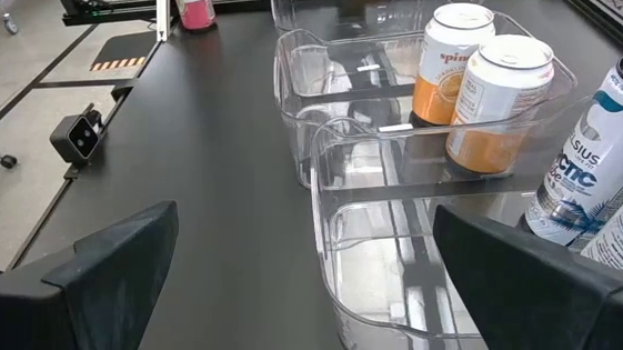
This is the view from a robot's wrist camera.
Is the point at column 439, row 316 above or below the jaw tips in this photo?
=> below
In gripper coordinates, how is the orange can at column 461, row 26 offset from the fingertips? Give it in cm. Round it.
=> right 17 centimeters, up 5 centimeters, forward 27 centimeters
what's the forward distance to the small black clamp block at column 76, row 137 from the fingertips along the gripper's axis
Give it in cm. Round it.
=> roughly 32 centimeters
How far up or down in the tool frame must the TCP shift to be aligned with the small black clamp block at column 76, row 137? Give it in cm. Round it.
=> down 8 centimeters
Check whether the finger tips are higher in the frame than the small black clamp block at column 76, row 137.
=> no
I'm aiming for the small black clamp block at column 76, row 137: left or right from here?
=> left
